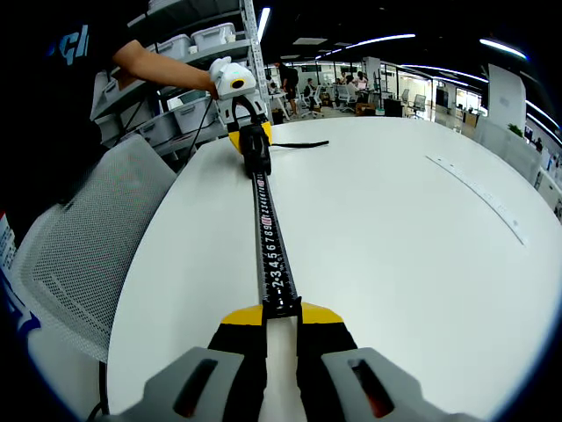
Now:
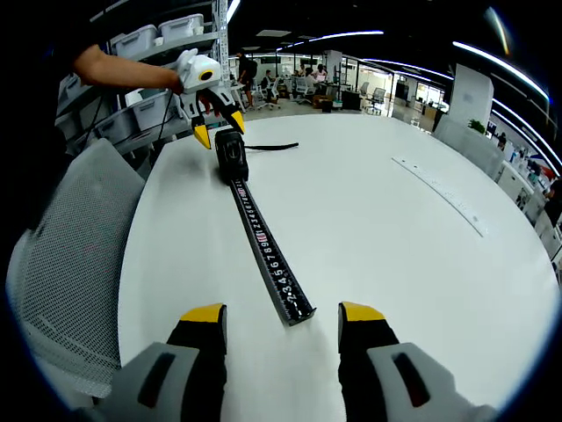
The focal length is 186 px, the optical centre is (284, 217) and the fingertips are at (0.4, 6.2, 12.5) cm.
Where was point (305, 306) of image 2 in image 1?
[290, 296]
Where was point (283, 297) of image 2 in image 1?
[267, 281]
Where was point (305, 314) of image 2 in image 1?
[287, 304]
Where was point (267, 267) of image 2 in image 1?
[262, 250]
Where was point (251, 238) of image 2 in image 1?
[256, 223]
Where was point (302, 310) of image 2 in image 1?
[285, 300]
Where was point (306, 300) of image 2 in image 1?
[294, 289]
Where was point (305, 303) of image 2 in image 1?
[291, 292]
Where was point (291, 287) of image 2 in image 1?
[281, 272]
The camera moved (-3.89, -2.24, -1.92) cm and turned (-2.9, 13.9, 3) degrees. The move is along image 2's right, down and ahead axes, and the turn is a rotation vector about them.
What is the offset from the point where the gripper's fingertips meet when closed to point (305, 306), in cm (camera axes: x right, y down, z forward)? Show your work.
Match in image 1: (290, 296)
Lens distortion: small
With the camera's turn undone = (290, 296) rotated by (2.9, -13.9, -3) degrees = (249, 287)
Shift in x = 249 − 305 = -56 px
Pixels from centre = 249 − 284 = -35 px
Depth = (focal length × move right − pixels from centre × move ahead) / shift = (186 × (-3.89) − (-35) × (-1.92)) / (-56) = (-723.54 − 67.2) / (-56) = -790.74 / (-56) = 14.1 cm
Right of the camera ≈ 1.7 cm
Down from the camera ≈ 7.4 cm
From the fingertips = (right, down, depth) − fingertips = (1.7, 7.4, 14.1) − (0.4, 6.2, 12.5) = (1.3, 1.2, 1.6) cm
Between the fingers? no
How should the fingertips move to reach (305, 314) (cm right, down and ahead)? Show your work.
Match in image 1: (287, 304)
Lens distortion: small
With the camera's turn undone = (287, 304) rotated by (2.9, -13.9, -3) degrees = (246, 295)
Shift in x = 246 − 305 = -59 px
Pixels from centre = 246 − 284 = -38 px
Depth = (focal length × move right − pixels from centre × move ahead) / shift = (186 × (-3.89) − (-38) × (-1.92)) / (-59) = (-723.54 − 72.96) / (-59) = -796.5 / (-59) = 13.5 cm
Right of the camera ≈ 1.7 cm
Down from the camera ≈ 7.8 cm
From the fingertips = (right, down, depth) − fingertips = (1.7, 7.8, 13.5) − (0.4, 6.2, 12.5) = (1.3, 1.6, 1.0) cm
Between the fingers? maybe
